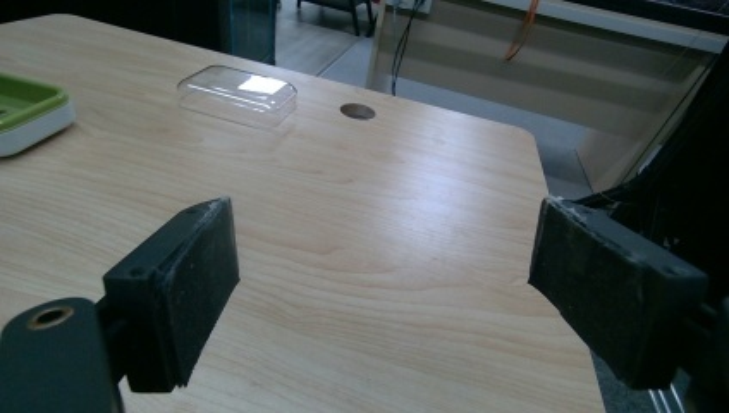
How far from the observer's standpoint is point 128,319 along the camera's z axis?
64 mm

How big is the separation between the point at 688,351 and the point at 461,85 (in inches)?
59.83

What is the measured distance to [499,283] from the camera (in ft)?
0.990

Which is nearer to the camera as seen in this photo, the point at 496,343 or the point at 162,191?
the point at 496,343

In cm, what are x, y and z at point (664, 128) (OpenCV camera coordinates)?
(108.7, -28.1, 134.0)

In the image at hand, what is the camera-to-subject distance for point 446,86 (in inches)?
58.25

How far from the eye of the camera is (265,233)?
305mm

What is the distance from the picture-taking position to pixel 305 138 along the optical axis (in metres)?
0.430

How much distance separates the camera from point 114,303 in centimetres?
6.3

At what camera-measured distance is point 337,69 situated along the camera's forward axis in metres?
2.355

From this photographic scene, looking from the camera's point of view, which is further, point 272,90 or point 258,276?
point 272,90

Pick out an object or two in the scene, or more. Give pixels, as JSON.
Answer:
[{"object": "clear lid", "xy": [239, 93]}]

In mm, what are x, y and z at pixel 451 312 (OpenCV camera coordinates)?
(64, 77, 272)

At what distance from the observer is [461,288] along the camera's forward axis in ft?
0.958

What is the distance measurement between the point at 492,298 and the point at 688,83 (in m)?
1.493

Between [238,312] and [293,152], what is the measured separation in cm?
20.4

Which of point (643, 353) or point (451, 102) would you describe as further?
point (451, 102)

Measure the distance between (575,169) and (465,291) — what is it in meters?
1.855
